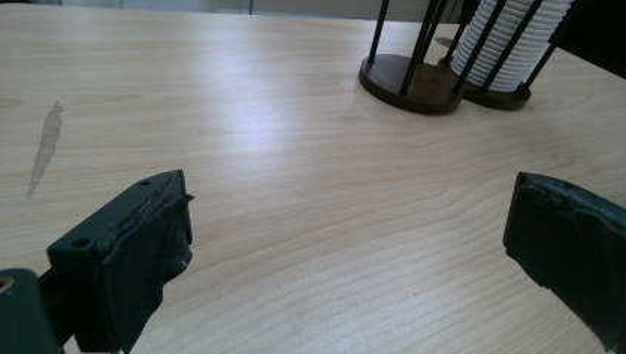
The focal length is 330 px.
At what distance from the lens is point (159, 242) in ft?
0.239

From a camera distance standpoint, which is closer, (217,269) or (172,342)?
(172,342)

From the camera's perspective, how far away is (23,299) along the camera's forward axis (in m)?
0.050

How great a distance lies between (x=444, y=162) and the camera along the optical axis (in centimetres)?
25.2

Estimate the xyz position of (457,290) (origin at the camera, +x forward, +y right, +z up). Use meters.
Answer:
(0.168, 0.075, -0.059)

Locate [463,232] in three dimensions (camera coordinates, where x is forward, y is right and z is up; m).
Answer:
(0.199, 0.093, -0.034)

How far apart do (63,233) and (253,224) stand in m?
0.091

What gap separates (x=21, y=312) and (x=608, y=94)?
1.970ft

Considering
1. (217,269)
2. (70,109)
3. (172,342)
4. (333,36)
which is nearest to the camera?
(172,342)

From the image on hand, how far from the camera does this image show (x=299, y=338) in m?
0.138

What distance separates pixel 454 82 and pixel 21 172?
0.365 metres

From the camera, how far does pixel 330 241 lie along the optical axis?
178 millimetres

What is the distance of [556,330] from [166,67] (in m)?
0.331

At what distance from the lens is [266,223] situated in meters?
0.180

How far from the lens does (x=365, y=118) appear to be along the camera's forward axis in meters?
0.280

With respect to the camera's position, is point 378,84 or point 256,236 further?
point 378,84

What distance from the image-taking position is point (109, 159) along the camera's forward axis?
0.644 feet

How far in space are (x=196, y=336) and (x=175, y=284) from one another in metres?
0.026

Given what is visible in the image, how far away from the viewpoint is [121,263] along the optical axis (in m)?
0.060

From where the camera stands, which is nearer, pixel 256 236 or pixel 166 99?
pixel 256 236

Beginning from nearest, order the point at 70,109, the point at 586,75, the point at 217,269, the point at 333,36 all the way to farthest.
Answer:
the point at 217,269 < the point at 70,109 < the point at 333,36 < the point at 586,75

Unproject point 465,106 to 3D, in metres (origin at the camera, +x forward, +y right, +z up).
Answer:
(0.332, 0.157, 0.072)

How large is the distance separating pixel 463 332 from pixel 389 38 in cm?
40.1
